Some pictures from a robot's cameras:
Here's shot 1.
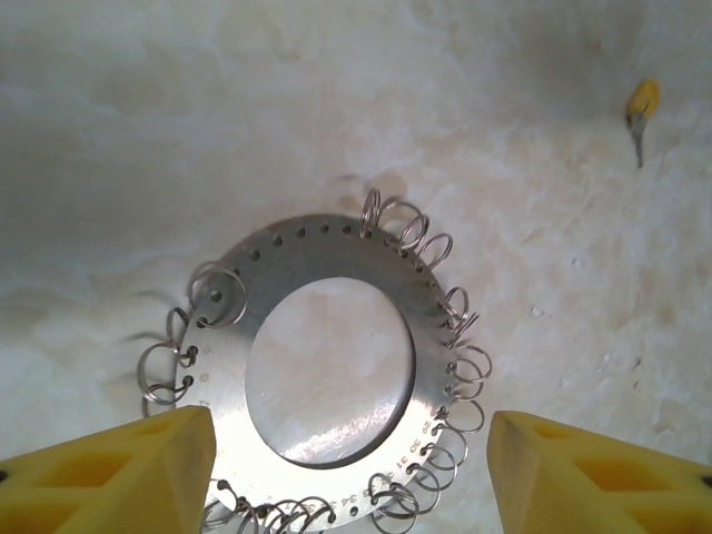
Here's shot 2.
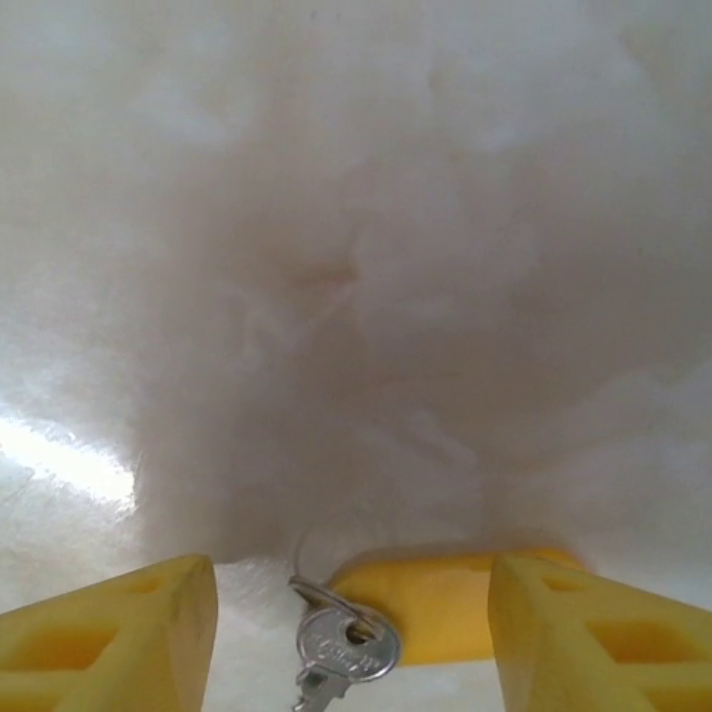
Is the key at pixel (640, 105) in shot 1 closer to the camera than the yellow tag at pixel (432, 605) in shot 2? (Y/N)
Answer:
N.
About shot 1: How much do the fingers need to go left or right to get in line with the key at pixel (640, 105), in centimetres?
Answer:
Right 21.4cm.
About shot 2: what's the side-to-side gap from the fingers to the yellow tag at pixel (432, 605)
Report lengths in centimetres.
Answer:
Right 1.3cm.
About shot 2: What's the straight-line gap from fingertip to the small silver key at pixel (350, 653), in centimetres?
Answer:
Roughly 2.1cm.
